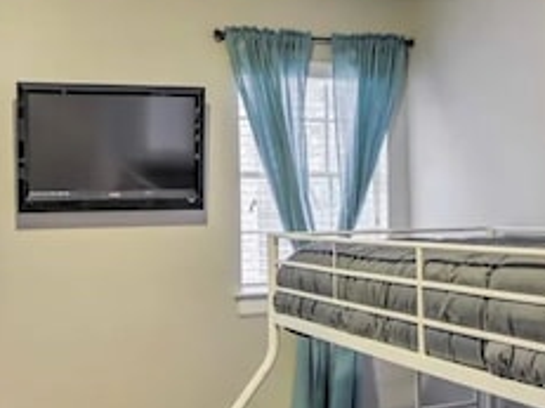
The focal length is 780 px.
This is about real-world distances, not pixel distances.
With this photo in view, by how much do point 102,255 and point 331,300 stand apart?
1.25 m

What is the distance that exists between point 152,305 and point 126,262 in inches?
9.0

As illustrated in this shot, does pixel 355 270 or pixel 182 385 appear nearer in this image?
pixel 355 270

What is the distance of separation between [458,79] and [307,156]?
0.77m

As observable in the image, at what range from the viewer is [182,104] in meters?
3.49

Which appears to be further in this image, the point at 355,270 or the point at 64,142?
the point at 64,142

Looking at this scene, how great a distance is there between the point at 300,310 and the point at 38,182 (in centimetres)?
127

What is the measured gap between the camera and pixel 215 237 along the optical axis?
359 cm

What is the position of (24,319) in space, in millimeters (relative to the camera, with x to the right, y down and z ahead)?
(-1064, 495, 3216)

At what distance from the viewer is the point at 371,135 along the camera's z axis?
12.5 feet

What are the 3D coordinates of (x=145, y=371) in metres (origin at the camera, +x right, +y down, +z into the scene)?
(-0.58, 0.76, 3.43)

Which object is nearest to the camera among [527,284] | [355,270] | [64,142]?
[527,284]

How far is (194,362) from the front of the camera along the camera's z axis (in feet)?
11.6

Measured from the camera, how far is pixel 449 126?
3.79 m

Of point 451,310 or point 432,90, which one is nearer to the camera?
point 451,310

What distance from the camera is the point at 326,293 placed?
2612 mm

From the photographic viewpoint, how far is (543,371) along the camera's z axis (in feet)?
5.64

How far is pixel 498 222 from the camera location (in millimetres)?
3539

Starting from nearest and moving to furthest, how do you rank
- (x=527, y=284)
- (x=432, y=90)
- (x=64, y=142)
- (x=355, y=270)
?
(x=527, y=284)
(x=355, y=270)
(x=64, y=142)
(x=432, y=90)

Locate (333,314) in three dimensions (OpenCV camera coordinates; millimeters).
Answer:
(192, 365, 2568)

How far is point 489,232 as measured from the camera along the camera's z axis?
3.45 m

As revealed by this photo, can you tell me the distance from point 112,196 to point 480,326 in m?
1.89

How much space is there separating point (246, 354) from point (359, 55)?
5.02 feet
